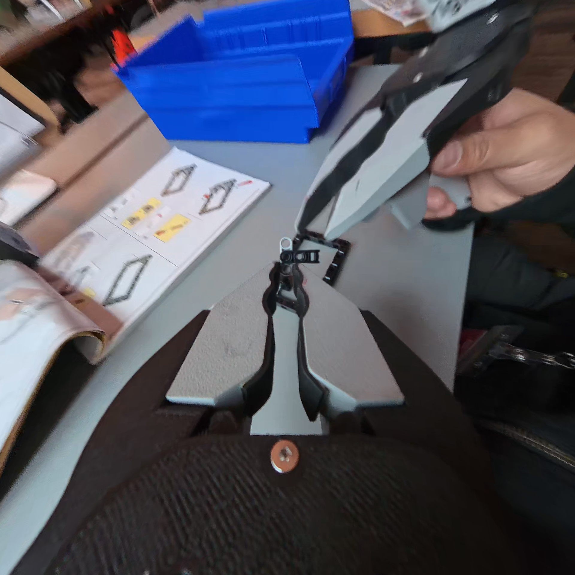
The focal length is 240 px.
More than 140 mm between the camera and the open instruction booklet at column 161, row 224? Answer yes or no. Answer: Yes.
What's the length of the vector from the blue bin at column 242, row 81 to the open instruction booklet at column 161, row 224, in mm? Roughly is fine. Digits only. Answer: 199
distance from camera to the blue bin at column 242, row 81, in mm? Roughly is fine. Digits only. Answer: 291
